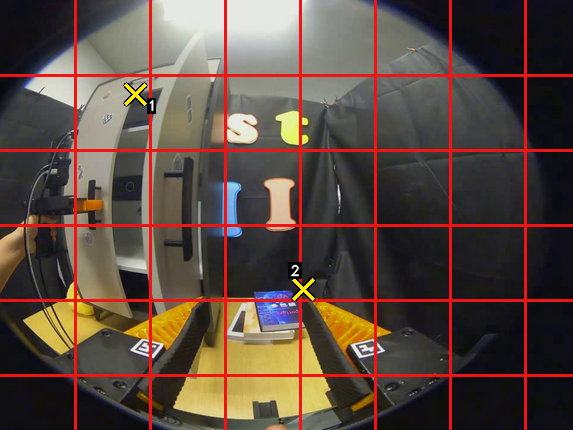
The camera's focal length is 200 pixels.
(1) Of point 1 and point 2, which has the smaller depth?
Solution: Point 1
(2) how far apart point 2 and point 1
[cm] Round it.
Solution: 136 centimeters
